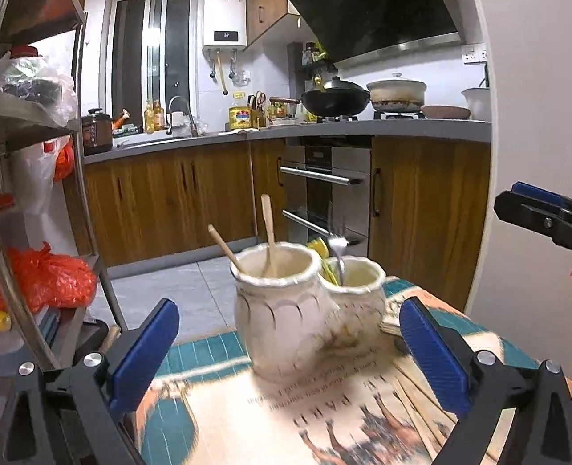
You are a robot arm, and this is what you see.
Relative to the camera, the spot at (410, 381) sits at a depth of 245 millimetres.
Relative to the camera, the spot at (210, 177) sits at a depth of 1604 millimetres.
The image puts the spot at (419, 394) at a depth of 224 millimetres.
